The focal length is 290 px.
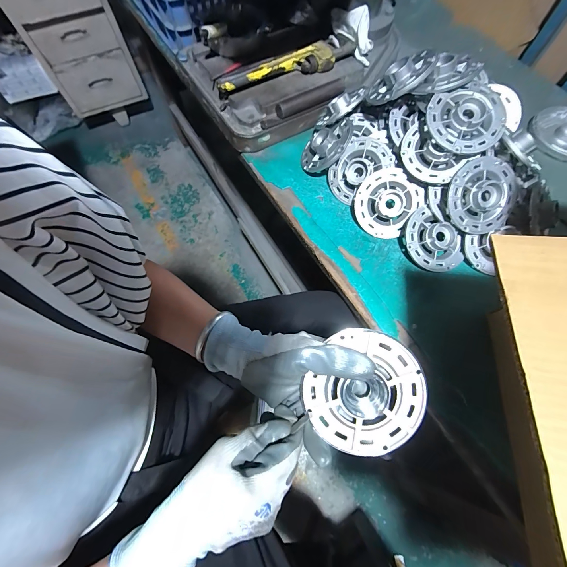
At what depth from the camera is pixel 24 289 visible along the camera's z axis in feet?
0.622

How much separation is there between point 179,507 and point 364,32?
0.827 meters

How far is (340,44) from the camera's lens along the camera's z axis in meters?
0.591

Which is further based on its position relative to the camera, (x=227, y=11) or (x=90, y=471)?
(x=227, y=11)

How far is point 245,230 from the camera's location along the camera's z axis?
3.503 ft

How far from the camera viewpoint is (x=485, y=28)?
0.748 meters

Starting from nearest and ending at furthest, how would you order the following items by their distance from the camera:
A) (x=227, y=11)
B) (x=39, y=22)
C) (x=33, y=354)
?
1. (x=33, y=354)
2. (x=227, y=11)
3. (x=39, y=22)

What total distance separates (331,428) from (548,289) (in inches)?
8.37

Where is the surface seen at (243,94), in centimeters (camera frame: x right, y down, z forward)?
(-7.7, -36.2, 54.9)

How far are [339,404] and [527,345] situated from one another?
151 millimetres

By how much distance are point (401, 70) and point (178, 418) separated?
613 millimetres

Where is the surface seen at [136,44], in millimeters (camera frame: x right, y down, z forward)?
(-849, -1378, 1648)

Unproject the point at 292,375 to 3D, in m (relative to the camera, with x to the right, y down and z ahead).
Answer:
(0.008, 0.078, 0.243)

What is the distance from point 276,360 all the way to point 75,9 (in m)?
1.642

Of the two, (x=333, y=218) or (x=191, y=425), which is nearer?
(x=191, y=425)

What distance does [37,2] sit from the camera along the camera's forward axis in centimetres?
105.4

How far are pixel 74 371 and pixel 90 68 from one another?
63.89 inches

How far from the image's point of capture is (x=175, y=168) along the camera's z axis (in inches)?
59.42

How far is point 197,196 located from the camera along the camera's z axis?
4.648ft

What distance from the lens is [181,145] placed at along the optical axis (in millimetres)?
1557

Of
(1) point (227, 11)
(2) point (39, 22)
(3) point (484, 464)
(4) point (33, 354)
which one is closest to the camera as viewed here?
(4) point (33, 354)

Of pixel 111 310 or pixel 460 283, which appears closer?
pixel 111 310

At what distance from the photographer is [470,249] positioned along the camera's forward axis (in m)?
0.459
